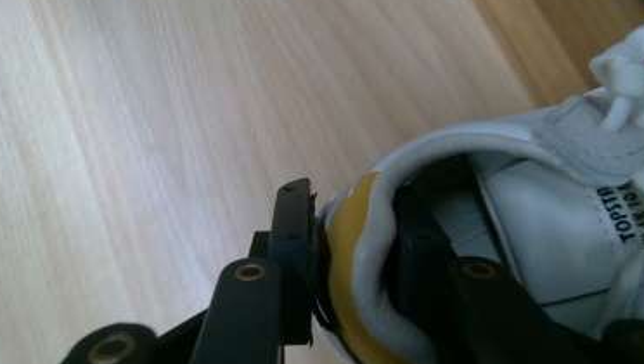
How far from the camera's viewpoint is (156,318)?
6.45 inches

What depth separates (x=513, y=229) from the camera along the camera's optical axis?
4.33 inches

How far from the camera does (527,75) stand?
189 millimetres

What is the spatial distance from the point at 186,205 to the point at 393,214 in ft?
0.39

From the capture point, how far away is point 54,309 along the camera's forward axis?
0.16 metres

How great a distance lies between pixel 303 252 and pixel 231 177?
0.353 feet

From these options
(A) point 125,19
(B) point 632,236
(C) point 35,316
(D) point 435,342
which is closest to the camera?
(D) point 435,342

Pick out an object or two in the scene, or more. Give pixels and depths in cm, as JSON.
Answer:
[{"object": "white shoe", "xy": [544, 227], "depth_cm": 10.7}]

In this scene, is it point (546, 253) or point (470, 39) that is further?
point (470, 39)

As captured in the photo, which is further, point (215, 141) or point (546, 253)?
point (215, 141)

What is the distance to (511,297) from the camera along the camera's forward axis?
0.204 ft

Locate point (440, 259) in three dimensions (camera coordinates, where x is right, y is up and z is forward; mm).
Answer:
(23, -15, 74)

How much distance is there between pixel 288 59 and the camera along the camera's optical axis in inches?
7.32

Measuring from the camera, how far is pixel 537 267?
10.7 centimetres

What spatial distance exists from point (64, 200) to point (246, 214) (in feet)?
0.28

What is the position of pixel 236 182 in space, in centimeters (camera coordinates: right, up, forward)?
(-4.0, 0.0, 17.5)

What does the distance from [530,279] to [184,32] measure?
182 mm

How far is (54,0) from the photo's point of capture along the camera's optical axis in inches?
7.27
